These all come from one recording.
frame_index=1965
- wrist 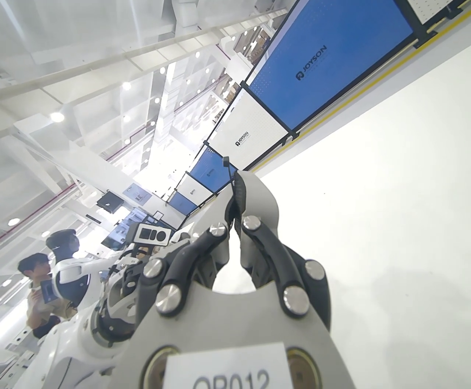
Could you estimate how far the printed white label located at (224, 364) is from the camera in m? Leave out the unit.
0.04
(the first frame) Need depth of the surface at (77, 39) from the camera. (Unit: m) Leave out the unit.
2.69
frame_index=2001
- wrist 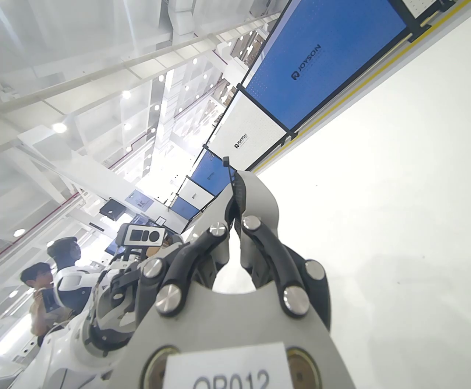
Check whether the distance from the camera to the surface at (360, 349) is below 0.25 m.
yes
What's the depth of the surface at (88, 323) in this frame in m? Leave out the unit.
0.21
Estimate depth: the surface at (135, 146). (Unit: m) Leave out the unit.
4.90
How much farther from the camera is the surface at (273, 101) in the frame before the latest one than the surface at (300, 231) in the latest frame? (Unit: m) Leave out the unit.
1.67
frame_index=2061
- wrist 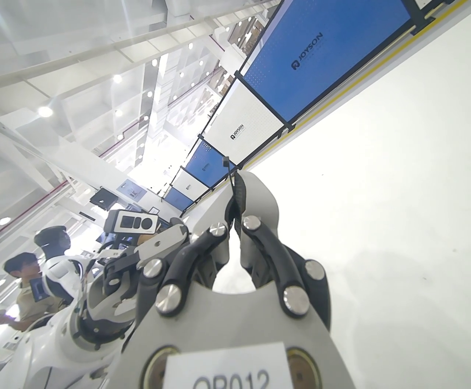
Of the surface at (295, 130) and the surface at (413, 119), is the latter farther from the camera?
no
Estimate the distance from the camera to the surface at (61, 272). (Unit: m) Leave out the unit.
1.02
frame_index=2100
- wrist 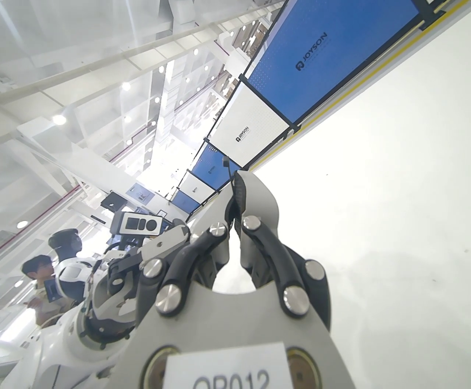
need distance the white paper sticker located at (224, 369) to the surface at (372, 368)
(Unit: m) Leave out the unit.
0.14
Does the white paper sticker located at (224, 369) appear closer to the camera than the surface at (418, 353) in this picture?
yes
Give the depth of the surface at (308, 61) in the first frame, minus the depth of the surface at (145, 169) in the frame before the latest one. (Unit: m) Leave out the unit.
-3.17
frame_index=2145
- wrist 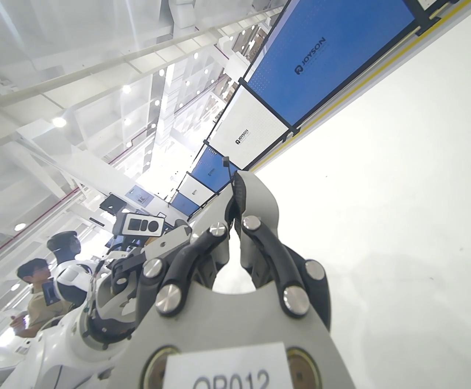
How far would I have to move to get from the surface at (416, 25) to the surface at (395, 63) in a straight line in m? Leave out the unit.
0.32
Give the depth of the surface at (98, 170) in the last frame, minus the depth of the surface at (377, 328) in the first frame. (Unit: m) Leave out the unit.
3.13
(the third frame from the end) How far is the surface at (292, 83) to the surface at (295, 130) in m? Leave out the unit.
0.48
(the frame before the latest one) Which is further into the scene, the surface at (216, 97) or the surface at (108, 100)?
surface at (216, 97)
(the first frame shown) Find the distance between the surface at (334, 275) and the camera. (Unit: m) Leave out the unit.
0.21
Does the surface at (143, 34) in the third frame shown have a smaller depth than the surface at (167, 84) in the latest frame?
yes
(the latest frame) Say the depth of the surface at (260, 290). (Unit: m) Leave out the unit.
0.06
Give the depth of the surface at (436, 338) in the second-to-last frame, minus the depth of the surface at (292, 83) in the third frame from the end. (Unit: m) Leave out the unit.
-1.67
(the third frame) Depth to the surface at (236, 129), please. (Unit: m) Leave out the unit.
2.32
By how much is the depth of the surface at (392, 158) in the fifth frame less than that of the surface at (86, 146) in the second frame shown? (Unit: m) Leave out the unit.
3.40
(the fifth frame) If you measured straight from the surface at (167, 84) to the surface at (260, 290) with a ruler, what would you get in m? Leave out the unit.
5.64
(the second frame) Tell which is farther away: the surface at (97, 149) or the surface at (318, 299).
surface at (97, 149)
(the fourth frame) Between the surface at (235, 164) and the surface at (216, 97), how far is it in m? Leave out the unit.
3.97
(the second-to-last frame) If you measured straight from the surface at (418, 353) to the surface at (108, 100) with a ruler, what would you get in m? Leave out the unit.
4.95
